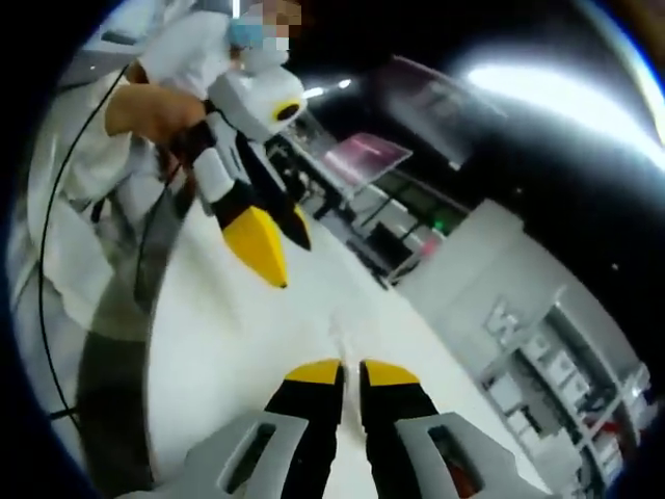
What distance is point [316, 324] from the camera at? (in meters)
~0.206m.

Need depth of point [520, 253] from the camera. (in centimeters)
~231.5cm.

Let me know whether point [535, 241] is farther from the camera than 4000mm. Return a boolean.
False

